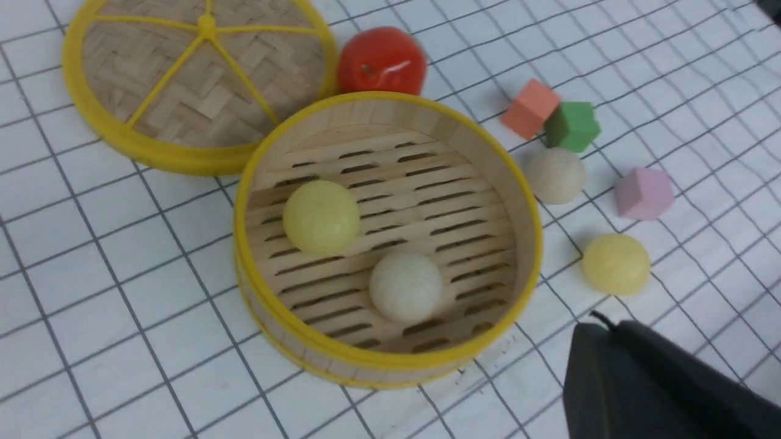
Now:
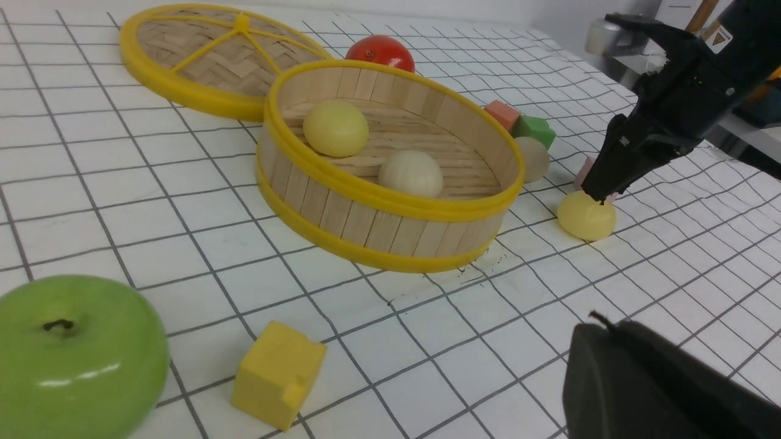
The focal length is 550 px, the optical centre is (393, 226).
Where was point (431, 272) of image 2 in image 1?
[427, 382]
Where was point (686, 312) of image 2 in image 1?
hidden
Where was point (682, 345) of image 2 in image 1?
hidden
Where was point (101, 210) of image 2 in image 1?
[74, 368]
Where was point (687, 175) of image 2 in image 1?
[764, 136]
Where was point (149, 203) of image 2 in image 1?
[123, 347]
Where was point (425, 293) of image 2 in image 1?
[418, 419]
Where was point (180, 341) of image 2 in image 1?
out of view
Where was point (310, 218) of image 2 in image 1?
[293, 351]
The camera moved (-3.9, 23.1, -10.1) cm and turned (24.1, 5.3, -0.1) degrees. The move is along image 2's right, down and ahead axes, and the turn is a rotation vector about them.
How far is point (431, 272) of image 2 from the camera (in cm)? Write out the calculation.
Match in image 1: (427, 382)
Lens distortion: small
With the camera's turn undone = (427, 382) rotated by (-24.1, -5.3, 0.1) degrees = (377, 686)
Parallax in y = 686 − 272 = 414 px
Pixels from centre = 686 − 226 = 460 px
Depth = (focal length × move down − pixels from centre × move ahead) ÷ parallax = (550 × 23.1 − 460 × (-10.1)) ÷ 414 = (12705 − (-4646)) ÷ 414 = 17351 ÷ 414 = 41.9 cm
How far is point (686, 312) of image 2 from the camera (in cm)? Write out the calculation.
Match in image 1: hidden, so can't triangulate
Depth by eye ≈ 48.5 cm
